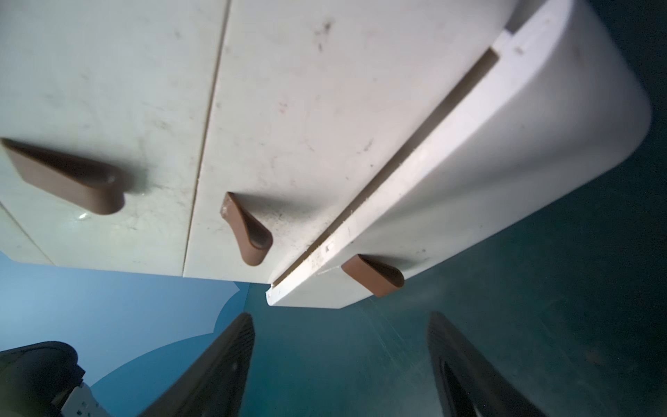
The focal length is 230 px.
**What's the vertical misalignment between the gripper heading and the drawer at 334,74, seen in the wrist cam?**
3.5in up.

**If the end effector should aim straight at the smooth hard handle at 253,236, what in-plane move is needed?**
1.5in to the left and 1.0in up.

**Is the smooth hard handle at 253,236 still farther away than 0.45in along the line the tool tip is pointing?**
Yes.

**tcp to the drawer at 334,74 along the approach axis, how far**
0.6in.

